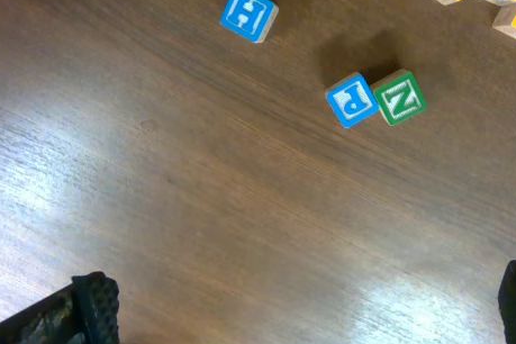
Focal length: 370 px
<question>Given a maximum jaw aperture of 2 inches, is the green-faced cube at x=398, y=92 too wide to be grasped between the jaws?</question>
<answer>No</answer>
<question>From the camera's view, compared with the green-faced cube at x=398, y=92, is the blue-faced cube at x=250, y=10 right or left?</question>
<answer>Left</answer>
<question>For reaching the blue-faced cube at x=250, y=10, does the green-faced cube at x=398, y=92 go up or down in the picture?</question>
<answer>Up</answer>
